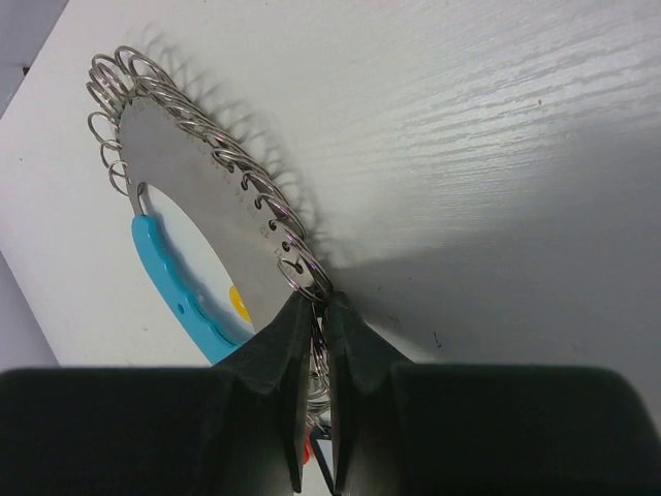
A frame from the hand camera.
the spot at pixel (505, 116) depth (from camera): 91 mm
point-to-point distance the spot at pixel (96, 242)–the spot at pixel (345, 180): 275 mm
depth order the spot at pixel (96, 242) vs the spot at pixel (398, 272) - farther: the spot at pixel (96, 242)
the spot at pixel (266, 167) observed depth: 151 mm
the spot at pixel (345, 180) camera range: 128 mm
